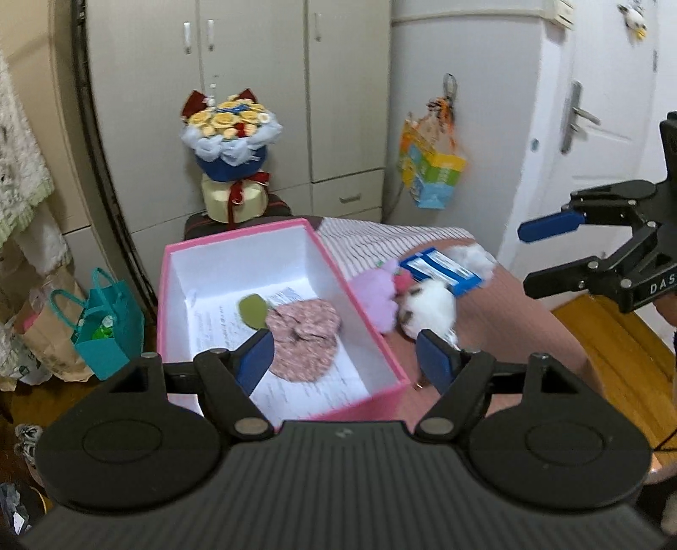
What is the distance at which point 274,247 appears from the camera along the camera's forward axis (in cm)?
45.8

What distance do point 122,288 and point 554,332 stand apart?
4.029 ft

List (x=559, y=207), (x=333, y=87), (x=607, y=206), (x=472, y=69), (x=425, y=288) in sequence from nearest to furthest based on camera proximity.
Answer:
(x=607, y=206) < (x=425, y=288) < (x=472, y=69) < (x=559, y=207) < (x=333, y=87)

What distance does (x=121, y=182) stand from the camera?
2.685 feet

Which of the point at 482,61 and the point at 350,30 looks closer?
the point at 482,61

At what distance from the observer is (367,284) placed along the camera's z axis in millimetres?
441

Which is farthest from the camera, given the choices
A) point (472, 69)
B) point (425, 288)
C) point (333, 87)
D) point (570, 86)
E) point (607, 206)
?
point (333, 87)

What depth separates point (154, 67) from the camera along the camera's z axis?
68.6cm

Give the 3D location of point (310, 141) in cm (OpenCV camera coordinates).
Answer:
(-11.6, -43.7, 110.2)

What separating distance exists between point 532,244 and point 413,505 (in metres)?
1.088

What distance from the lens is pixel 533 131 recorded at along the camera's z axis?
65.3 cm

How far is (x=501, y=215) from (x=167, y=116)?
3.457 ft

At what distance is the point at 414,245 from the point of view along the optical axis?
0.602 metres

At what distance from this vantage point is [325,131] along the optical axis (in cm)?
110.5

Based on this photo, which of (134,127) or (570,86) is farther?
(134,127)

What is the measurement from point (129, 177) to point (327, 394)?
928mm

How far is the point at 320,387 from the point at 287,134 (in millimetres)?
925

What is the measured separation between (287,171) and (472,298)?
859 millimetres

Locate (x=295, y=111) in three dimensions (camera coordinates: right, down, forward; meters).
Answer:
(-0.160, -0.520, 1.007)

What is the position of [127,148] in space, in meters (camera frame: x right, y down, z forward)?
(-0.670, -0.351, 0.775)

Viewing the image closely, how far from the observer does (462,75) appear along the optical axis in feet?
2.632

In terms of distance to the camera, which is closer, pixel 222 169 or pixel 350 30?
pixel 222 169

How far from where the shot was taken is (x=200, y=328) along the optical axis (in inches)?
16.38
